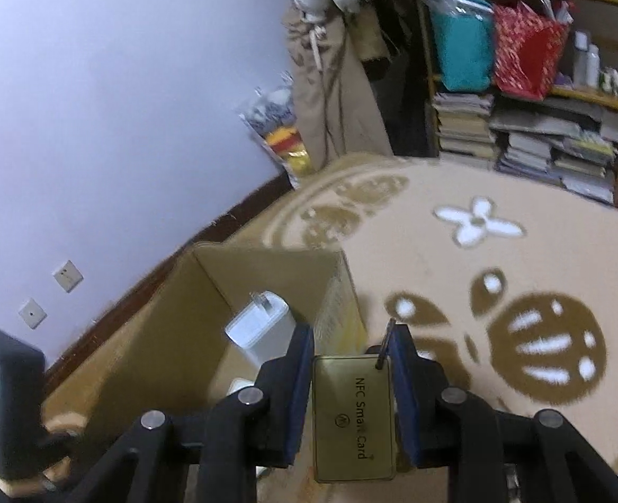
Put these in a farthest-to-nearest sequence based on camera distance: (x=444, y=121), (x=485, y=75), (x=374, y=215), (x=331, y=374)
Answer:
(x=444, y=121)
(x=485, y=75)
(x=374, y=215)
(x=331, y=374)

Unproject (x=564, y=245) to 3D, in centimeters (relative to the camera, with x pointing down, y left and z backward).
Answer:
(-0.7, -28.3, -28.4)

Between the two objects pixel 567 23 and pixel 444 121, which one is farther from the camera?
pixel 444 121

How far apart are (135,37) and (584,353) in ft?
4.178

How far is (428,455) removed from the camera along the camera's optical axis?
2.36 inches

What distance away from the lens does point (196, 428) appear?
2.79 inches

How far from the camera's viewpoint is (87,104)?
2.557 feet

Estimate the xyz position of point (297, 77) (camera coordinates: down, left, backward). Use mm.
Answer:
(-600, 55, -1023)

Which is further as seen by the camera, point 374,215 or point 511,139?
point 511,139

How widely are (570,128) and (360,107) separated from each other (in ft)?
2.328

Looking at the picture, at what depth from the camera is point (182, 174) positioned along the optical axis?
1097 mm

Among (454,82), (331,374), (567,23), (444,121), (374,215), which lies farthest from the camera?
(444,121)

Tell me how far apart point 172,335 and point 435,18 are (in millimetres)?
1019

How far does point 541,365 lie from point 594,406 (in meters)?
0.063

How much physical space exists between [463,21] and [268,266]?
0.876 meters

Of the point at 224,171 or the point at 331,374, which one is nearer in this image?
the point at 331,374

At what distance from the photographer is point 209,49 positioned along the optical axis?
967 millimetres

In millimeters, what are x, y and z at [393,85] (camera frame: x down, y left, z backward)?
(-603, -291, -1044)

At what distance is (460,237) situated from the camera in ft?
1.118

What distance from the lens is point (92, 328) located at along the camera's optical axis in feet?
3.263

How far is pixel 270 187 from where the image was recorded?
4.481ft

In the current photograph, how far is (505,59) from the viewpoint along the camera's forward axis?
2.114 feet

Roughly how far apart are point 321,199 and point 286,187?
933 mm
